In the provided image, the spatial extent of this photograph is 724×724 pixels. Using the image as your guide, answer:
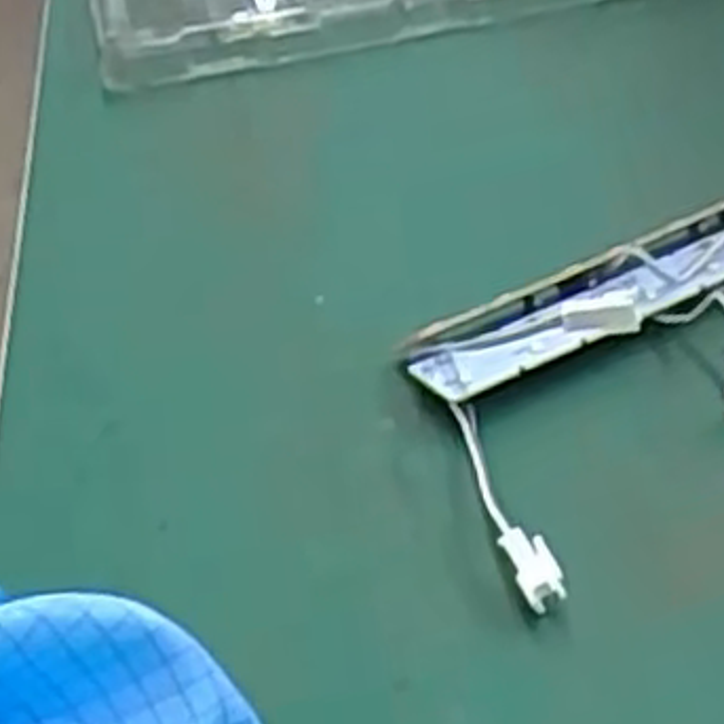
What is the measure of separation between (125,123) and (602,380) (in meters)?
0.312

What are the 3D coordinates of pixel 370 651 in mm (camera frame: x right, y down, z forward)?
(2, 66, 330)

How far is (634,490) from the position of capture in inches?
14.29

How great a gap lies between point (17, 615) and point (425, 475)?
0.567ft

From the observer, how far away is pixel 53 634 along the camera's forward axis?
228 mm

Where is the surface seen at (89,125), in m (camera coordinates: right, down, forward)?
(-0.119, -0.104, 0.645)

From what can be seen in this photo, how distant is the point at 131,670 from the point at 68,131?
44.7cm

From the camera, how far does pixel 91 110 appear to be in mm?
640

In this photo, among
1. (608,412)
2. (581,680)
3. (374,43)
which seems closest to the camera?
(581,680)

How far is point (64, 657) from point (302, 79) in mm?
436

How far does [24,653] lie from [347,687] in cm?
11.1

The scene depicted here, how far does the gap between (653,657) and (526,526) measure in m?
0.043

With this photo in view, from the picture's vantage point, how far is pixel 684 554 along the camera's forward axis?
13.47 inches

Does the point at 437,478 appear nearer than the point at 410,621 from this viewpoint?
No

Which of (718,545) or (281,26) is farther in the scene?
(281,26)

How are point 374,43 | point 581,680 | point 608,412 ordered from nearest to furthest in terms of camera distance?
point 581,680
point 608,412
point 374,43

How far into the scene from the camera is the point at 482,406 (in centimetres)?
39.1

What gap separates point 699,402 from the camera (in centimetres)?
38.6

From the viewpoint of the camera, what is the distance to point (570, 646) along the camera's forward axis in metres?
0.323

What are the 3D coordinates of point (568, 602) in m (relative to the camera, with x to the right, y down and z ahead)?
(0.048, 0.056, 0.330)

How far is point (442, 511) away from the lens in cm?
36.5

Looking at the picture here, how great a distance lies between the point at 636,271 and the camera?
16.62 inches

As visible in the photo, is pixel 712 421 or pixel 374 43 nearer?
pixel 712 421
